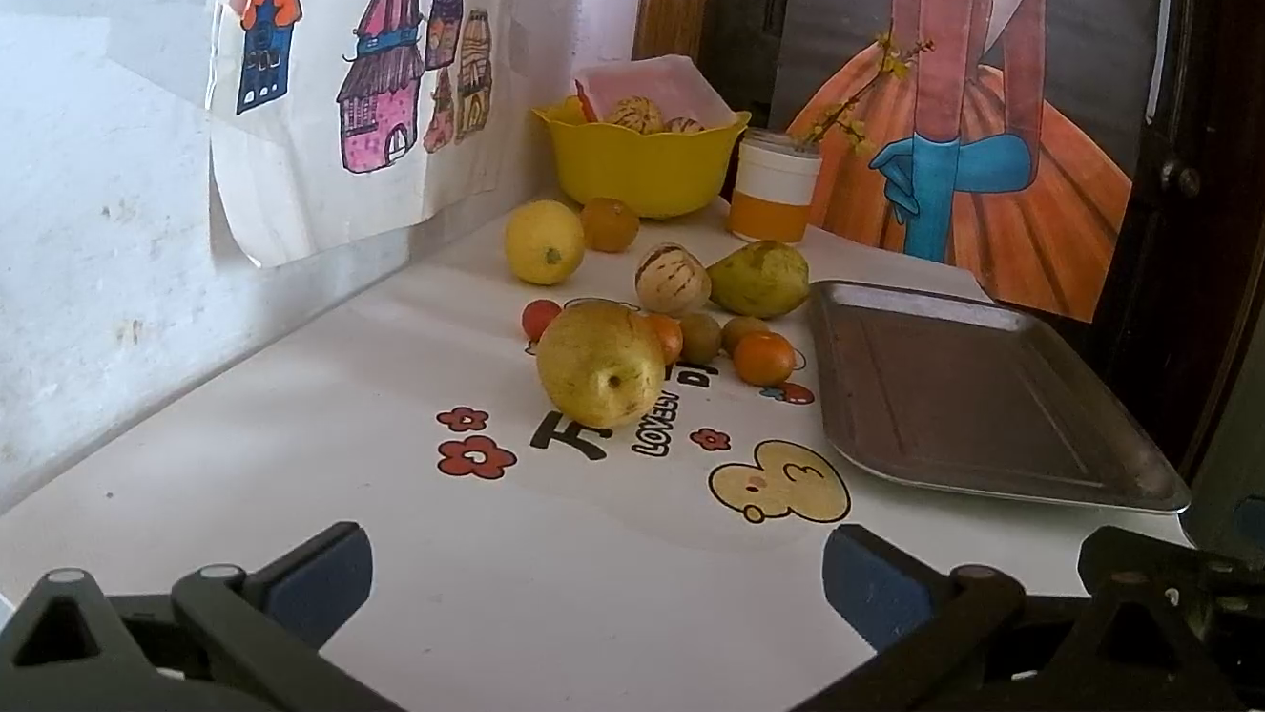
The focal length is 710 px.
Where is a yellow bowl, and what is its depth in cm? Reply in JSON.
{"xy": [663, 176], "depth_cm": 62.9}
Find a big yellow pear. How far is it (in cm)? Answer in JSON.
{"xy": [599, 352], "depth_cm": 27.9}
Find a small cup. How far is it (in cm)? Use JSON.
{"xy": [774, 188], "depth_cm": 63.9}
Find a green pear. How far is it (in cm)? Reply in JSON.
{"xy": [763, 279], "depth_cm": 44.5}
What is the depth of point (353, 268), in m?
0.409
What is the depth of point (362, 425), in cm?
27.7
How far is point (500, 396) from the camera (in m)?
0.318
